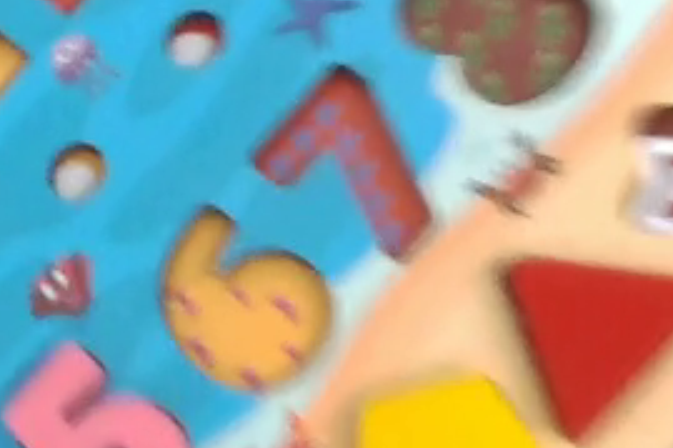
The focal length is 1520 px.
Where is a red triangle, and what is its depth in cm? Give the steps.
Pixel: (599, 334)
Opposite edges: (531, 257), (645, 371)
Apparent size = √((645 − 531)² + (371 − 257)²) = 161 px
Real size ≈ 2.9 cm
Distance = focal length × real size ÷ apparent size = 1520 × 2.9 ÷ 161 = 27.4 cm
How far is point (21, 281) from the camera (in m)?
0.31
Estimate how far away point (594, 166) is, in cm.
28.7
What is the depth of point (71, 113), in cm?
31.7
